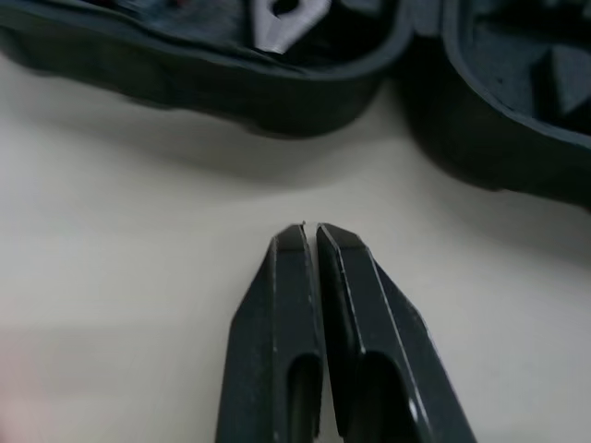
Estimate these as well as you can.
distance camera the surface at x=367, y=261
72 millimeters
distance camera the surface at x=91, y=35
88 millimeters
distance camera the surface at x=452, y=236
107 millimeters
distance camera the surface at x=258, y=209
106 millimeters
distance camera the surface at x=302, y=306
62 millimeters
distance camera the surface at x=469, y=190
114 millimeters
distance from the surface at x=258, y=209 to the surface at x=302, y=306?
50 millimeters
